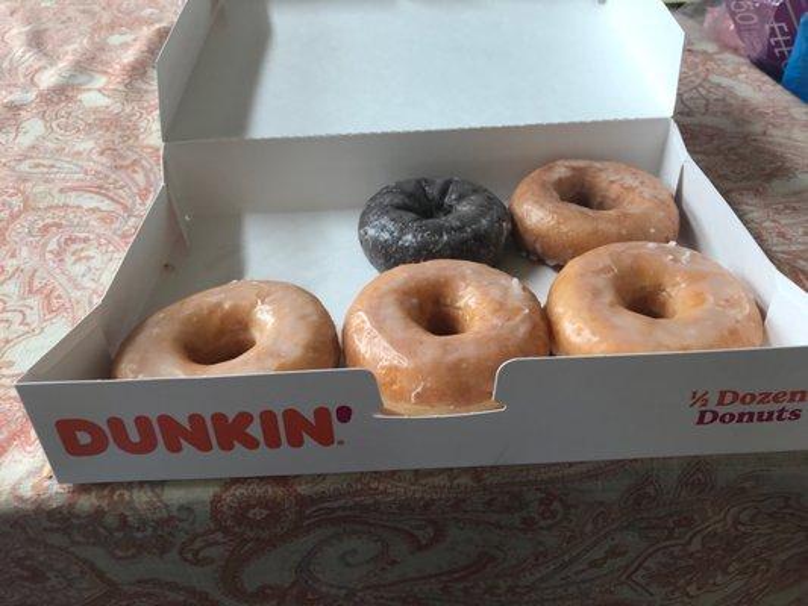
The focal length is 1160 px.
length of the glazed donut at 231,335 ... 3.6in.
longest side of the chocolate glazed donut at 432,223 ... 2.8in.
